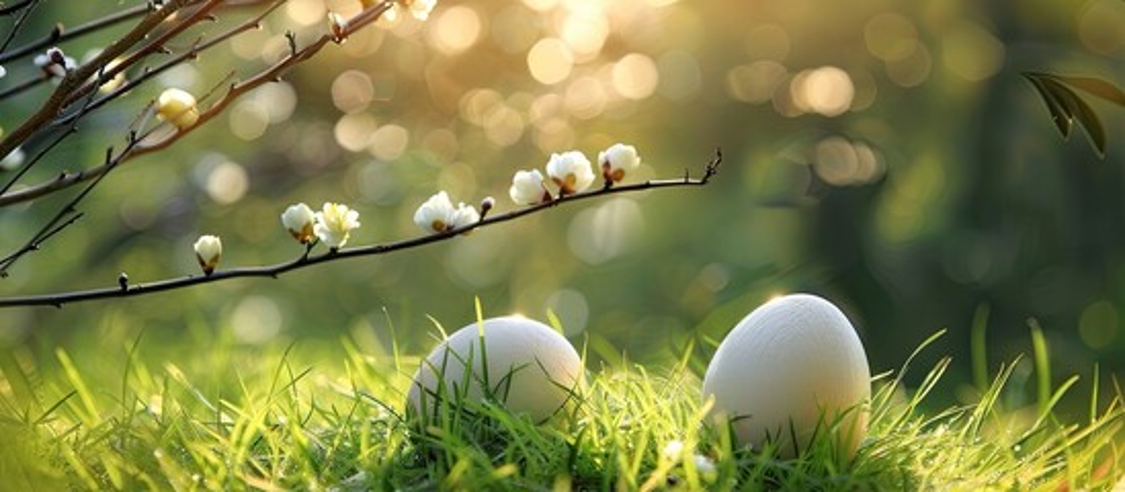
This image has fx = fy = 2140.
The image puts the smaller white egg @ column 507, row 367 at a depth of 662 millimeters.
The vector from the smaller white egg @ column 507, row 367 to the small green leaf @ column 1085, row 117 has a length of 190 millimeters.
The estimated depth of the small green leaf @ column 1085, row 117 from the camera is 628 millimeters.
